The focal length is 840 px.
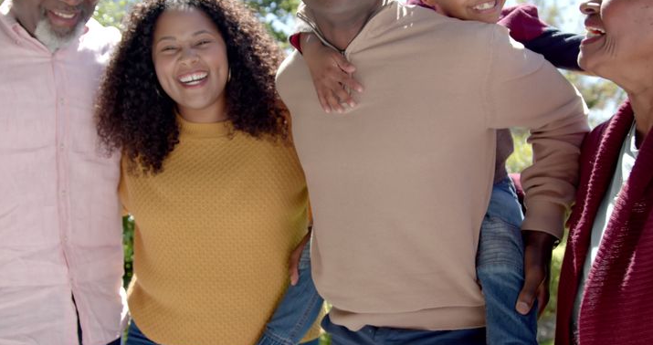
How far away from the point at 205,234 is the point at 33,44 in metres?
0.87

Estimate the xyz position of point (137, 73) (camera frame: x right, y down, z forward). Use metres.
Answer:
(-0.67, -0.35, 2.99)

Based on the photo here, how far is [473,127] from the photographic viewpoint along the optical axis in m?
2.32

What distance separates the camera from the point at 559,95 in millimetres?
2353

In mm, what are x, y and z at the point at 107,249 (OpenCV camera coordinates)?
(-767, 270, 2983)

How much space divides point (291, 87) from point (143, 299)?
3.16 ft

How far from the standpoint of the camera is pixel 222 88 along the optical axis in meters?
3.01

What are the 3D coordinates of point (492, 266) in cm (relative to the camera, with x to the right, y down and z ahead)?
(46, 26, 233)

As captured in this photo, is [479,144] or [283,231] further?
[283,231]

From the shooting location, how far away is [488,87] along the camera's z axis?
7.49ft

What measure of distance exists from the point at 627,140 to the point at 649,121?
11 cm

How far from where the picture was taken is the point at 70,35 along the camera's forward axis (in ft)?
9.65

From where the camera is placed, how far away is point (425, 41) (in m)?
2.34

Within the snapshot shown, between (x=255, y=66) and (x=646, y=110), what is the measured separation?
146 cm

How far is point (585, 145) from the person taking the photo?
93.1 inches

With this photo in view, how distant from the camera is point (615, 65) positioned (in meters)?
2.04

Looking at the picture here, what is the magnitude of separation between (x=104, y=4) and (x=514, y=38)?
4.95 metres

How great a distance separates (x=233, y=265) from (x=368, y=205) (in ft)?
2.26

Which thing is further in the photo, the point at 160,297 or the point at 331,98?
the point at 160,297

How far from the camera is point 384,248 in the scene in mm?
2373

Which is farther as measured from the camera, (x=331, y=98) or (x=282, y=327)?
(x=282, y=327)
